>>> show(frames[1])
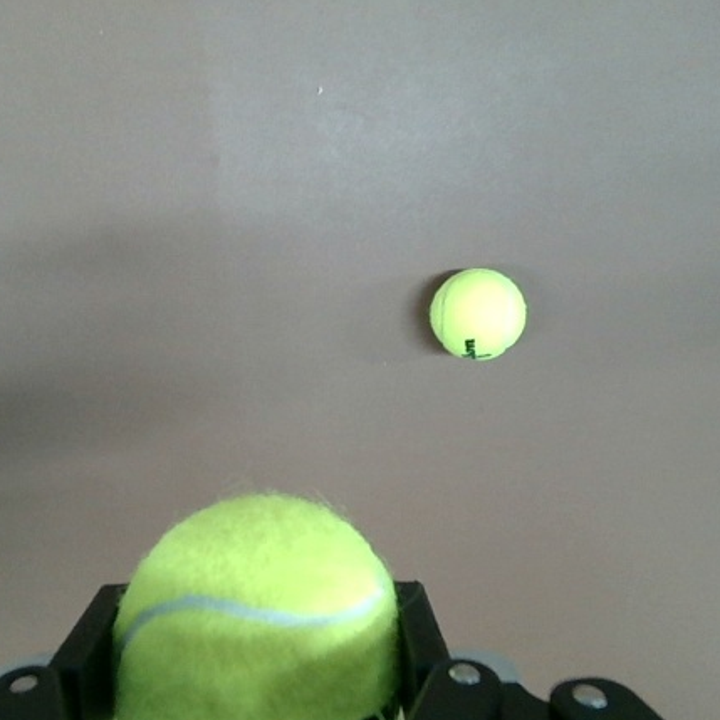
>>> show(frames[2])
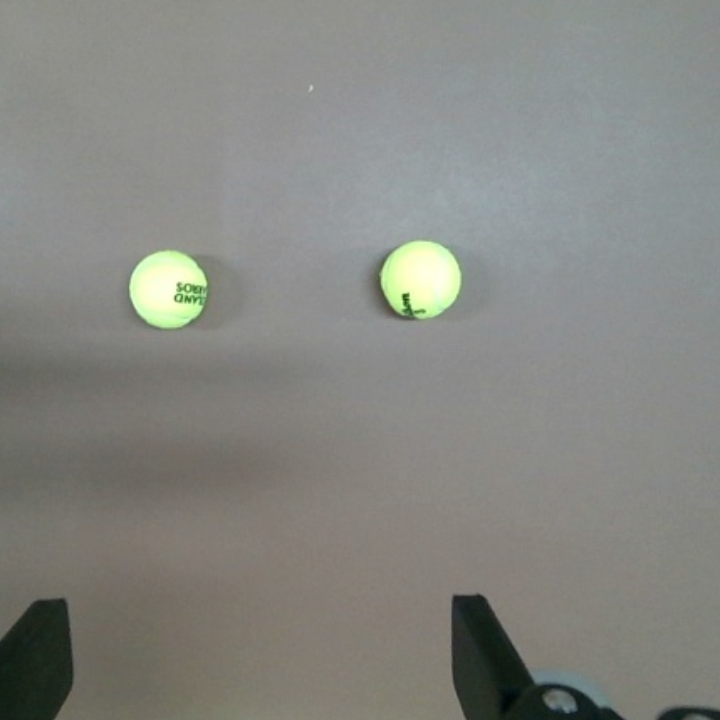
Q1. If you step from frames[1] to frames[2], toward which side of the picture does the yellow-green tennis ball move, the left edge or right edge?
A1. Left edge

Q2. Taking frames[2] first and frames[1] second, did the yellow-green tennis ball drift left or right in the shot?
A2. Right

